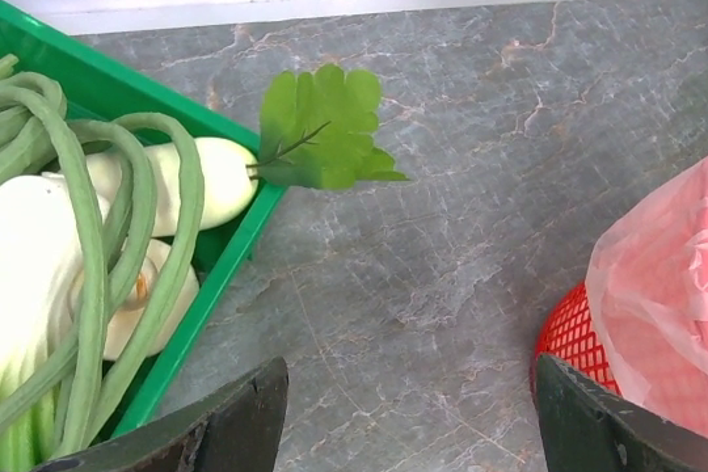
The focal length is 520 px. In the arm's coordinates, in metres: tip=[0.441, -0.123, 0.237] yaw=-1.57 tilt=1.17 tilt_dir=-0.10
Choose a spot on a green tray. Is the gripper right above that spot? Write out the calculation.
Green tray: at (104, 89)
Going straight down, the gripper lands at: (339, 422)
Offset right in the image ≈ -0.162 m
Offset up in the image ≈ 0.200 m
Image right, in the arm's axes = (cos(yaw), sin(yaw)) = (cos(-1.57), sin(-1.57)) = (0.001, -1.000)
Image up, in the arm's axes = (-sin(yaw), cos(yaw)) = (1.000, 0.001)
Move = offset right × image right + offset up × image up = -0.162 × (0.001, -1.000) + 0.200 × (1.000, 0.001) = (0.200, 0.162) m
New position = tip + move = (0.441, -0.123) + (0.200, 0.162) = (0.641, 0.039) m
Distance to move = √(0.200² + 0.162²) = 0.257 m
Lined up (within 0.02 m)? 0.257 ≥ 0.02, so no
